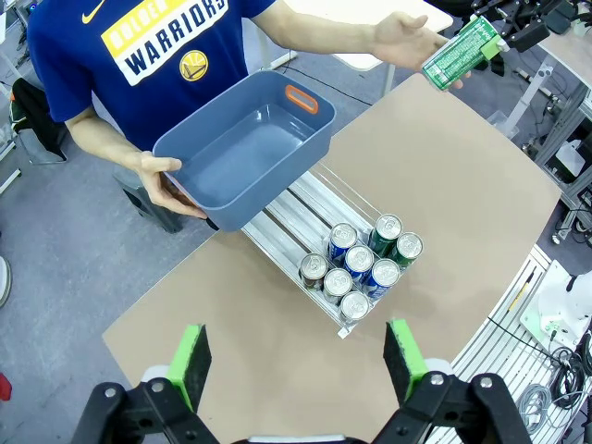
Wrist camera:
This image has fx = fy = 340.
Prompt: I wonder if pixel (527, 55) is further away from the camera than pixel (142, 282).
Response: Yes

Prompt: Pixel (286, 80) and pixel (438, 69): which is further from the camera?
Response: pixel (286, 80)

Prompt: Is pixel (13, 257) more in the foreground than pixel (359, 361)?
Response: No

